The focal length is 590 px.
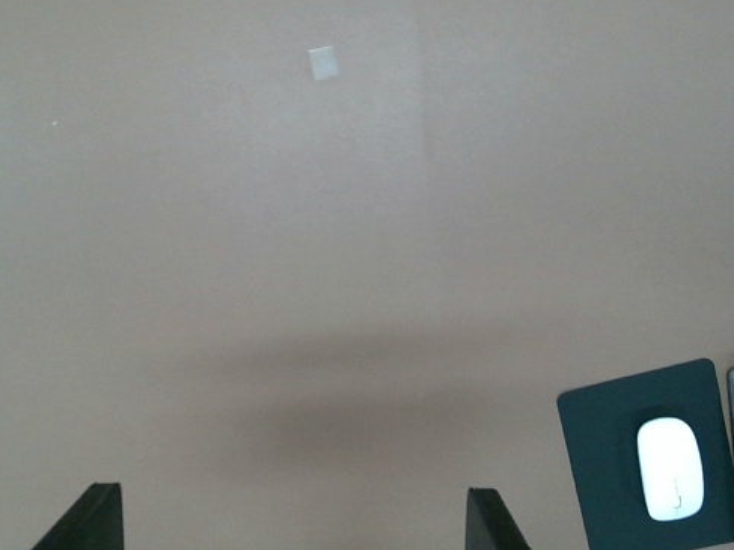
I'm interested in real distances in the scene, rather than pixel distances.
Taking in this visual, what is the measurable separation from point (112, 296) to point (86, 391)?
10.9 centimetres

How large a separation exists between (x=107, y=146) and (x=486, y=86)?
1.246 feet

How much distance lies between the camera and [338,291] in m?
0.595

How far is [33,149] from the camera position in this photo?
0.574 m

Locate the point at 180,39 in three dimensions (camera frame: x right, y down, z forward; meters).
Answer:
(-0.183, -0.230, 0.562)

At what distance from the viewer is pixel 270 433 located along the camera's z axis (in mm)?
614

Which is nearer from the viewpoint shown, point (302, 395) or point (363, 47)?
point (363, 47)

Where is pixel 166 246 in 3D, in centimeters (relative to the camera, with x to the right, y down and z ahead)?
(-20.6, -2.9, 58.8)

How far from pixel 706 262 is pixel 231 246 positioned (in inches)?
18.64

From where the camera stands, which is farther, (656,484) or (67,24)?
(656,484)

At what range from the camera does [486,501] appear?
0.455 feet

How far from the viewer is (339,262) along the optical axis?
0.591 metres

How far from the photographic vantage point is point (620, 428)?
0.616 meters

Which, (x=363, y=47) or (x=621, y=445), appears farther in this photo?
(x=621, y=445)

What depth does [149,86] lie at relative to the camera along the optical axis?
0.567 m

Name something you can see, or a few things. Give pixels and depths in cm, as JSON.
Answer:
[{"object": "mouse", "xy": [671, 470], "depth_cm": 61.0}]

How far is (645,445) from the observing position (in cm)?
60.9

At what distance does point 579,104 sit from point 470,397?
0.308 metres
